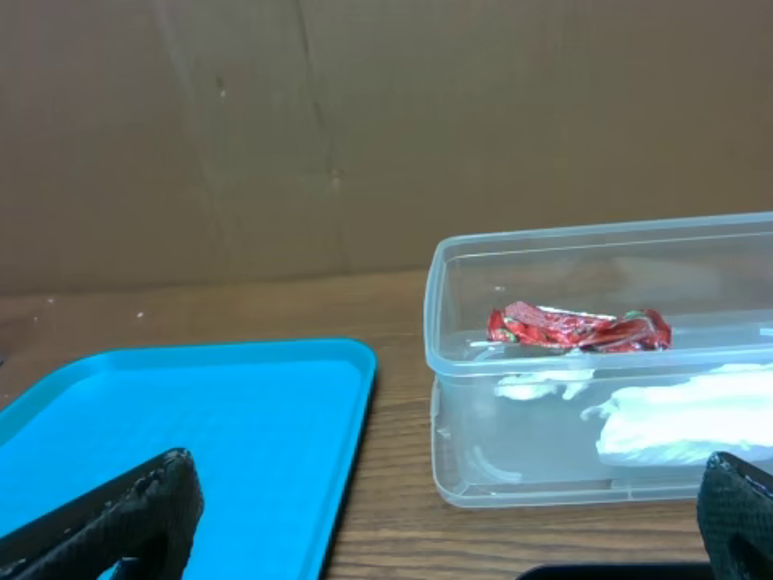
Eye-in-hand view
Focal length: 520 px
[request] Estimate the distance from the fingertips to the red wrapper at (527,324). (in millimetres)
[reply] About 309 mm straight-line.
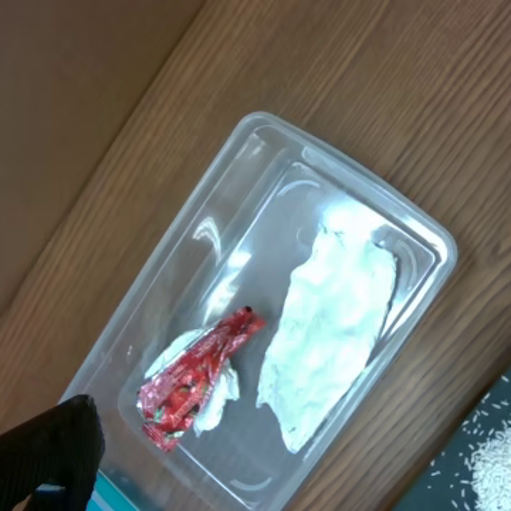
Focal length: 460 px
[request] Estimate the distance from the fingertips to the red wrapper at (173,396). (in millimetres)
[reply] About 343 mm straight-line.
